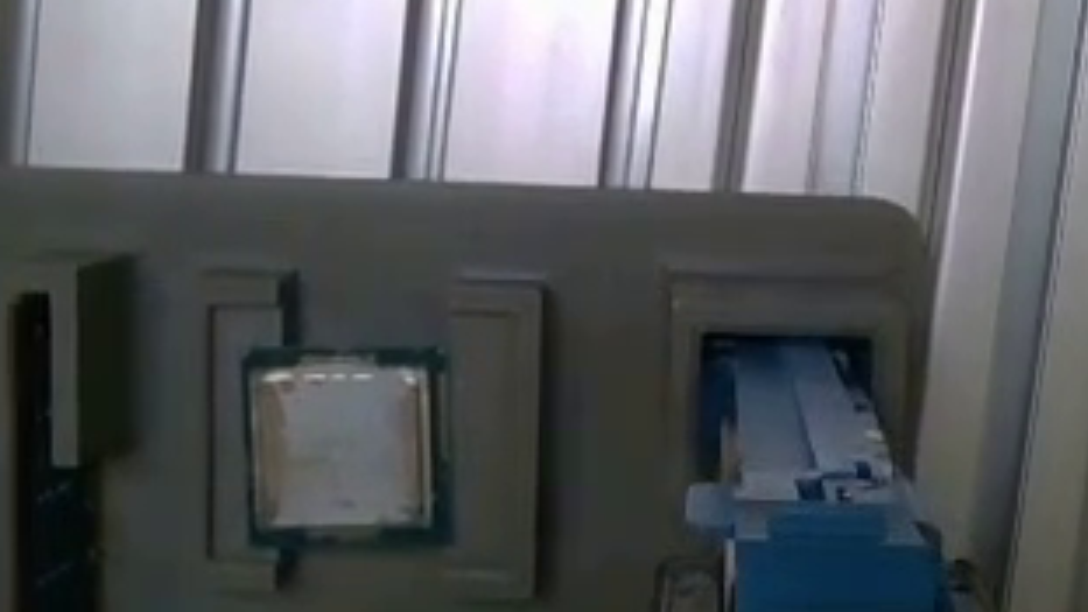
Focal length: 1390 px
Question: Is the small square silver chip under 2 centimeters wide?
Answer: nope

Question: Is the tray @ (540, 246) found to the left or right of the small square silver chip in this wrist-cam image?
Answer: right

Question: With the disk as the goal, is the required motion of the small square silver chip to the left or to the right in the image?
Answer: right

Question: For moving the disk to the tray @ (540, 246), state the direction in the image: up or down.
Answer: up

Question: From what you can see on screen, is the tray @ (540, 246) up or down from the small square silver chip?
Answer: up

